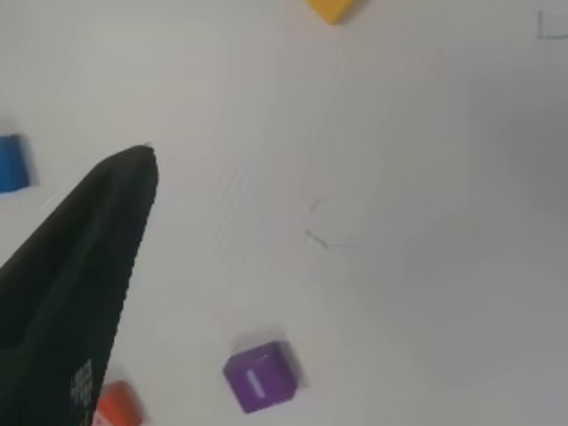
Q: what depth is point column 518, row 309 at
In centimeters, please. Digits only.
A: 29
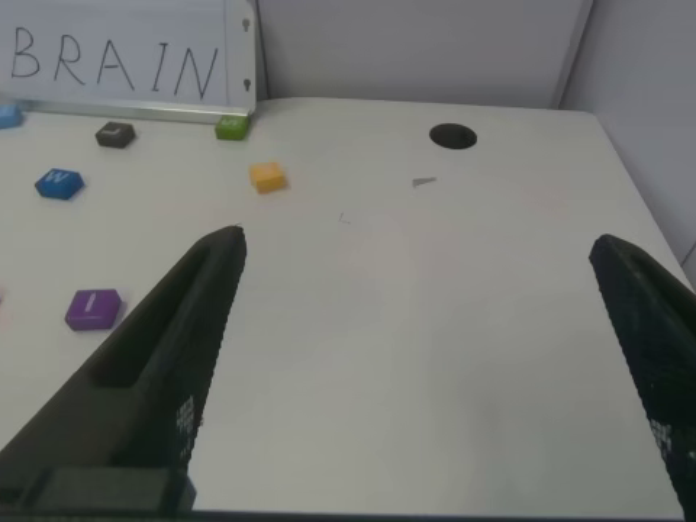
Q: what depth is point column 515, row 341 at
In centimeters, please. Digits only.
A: 37
